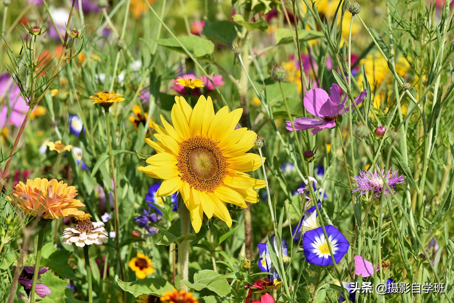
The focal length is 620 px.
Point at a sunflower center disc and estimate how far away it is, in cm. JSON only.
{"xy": [201, 163], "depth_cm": 59.3}
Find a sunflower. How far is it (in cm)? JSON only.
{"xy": [204, 160], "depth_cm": 59.7}
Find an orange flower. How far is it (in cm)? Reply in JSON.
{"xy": [46, 198], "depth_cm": 53.9}
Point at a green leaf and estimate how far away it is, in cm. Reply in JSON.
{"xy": [189, 45], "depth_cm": 71.7}
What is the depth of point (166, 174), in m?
0.561
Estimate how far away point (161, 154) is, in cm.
56.8
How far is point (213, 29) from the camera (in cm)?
74.1
